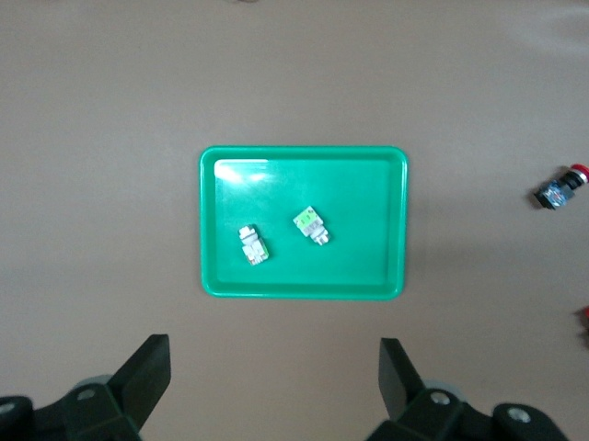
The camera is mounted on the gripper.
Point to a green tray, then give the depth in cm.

[396, 231], 58.8 centimetres

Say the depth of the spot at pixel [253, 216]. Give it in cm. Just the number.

61.0

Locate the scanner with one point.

Scanner not visible

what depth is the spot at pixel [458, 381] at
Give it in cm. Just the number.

63.3

